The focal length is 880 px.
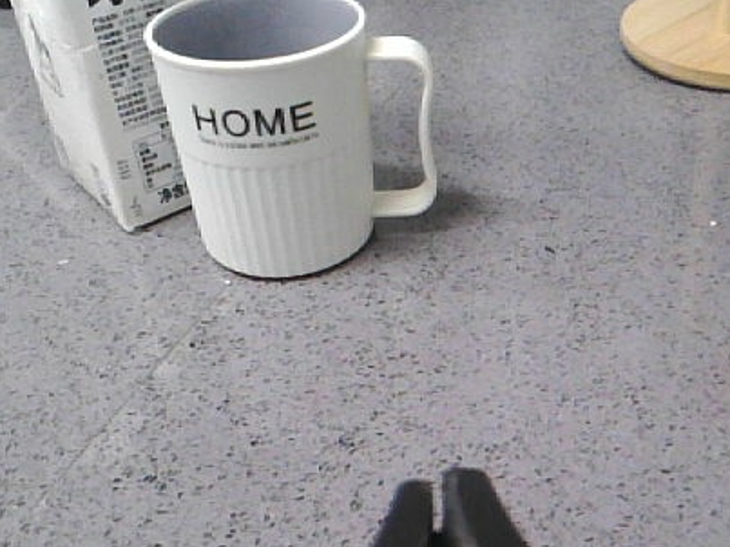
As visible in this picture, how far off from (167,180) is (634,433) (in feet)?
0.755

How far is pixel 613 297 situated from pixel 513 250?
4.9 centimetres

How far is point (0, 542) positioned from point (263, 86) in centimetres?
16.1

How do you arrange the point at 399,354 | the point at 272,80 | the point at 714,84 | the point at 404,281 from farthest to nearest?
the point at 714,84 → the point at 404,281 → the point at 399,354 → the point at 272,80

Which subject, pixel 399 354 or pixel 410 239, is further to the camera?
pixel 410 239

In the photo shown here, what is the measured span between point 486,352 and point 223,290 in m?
0.112

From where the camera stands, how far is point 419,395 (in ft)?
0.993

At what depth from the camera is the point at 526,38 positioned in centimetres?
54.2

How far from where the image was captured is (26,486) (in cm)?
28.6

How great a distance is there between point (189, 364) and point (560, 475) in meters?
0.140

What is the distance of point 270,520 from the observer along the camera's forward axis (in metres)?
0.264

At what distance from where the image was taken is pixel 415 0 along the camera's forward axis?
611 mm

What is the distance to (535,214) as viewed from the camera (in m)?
0.388

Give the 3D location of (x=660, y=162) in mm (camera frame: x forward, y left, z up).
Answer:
(413, -140, 53)

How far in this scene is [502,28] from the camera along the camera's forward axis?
55.9cm

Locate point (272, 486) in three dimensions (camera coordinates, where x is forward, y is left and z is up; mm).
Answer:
(275, 28, -66)

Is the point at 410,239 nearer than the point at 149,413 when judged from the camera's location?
No

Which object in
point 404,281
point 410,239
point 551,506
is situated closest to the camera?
point 551,506

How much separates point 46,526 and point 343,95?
17.0cm

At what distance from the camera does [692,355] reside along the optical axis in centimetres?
30.5

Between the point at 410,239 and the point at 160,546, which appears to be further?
the point at 410,239

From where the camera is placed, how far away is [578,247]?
1.197 feet

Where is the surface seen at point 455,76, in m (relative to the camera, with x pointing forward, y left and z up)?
(0.508, -0.052, 0.112)
